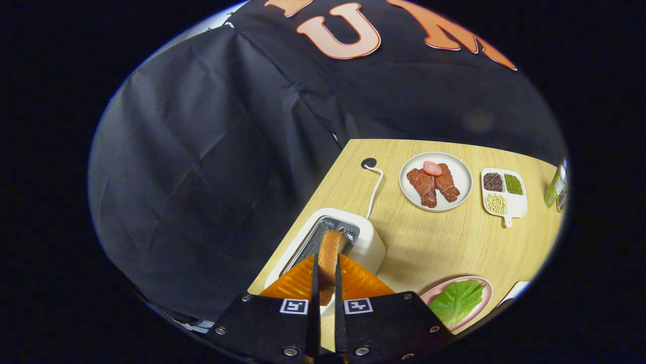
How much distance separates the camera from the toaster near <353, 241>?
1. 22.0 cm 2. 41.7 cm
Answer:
1
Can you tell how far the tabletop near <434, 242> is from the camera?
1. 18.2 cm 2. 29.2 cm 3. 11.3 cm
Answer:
2
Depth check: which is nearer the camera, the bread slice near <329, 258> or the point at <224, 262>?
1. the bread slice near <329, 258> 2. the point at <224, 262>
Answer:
1
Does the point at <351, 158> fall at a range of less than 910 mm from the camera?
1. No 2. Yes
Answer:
2
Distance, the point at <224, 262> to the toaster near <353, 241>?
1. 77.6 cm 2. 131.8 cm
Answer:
1
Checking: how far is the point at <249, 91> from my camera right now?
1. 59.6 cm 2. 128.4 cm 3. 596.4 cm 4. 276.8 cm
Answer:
1
